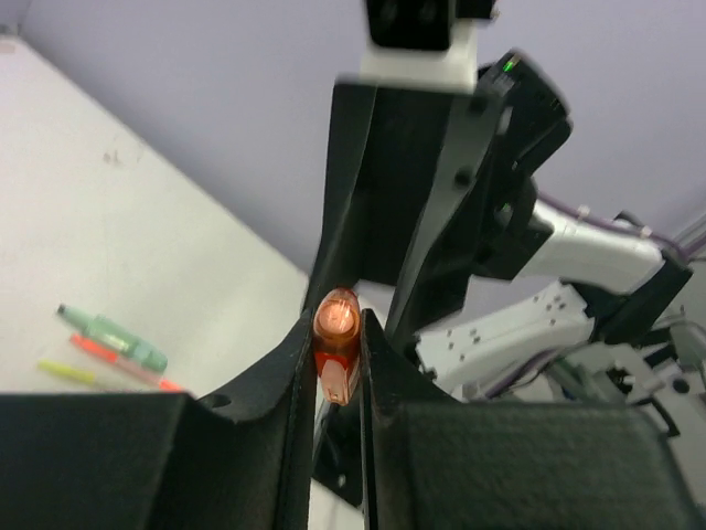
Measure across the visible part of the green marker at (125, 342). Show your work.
True span ≈ 11.4 cm
Edge pixels: (58, 308), (166, 364)
Span in the image = sqrt((166 - 58)^2 + (364 - 308)^2) = 122 px
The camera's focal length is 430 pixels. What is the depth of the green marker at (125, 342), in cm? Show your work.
Depth = focal length * true span / span in the image = 430 * 11.4 / 122 = 40.2 cm
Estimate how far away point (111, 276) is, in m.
0.48
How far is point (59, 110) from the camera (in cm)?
61.5
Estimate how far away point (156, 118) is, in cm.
73.4
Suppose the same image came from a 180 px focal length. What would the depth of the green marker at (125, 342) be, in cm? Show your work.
Depth = focal length * true span / span in the image = 180 * 11.4 / 122 = 16.8 cm
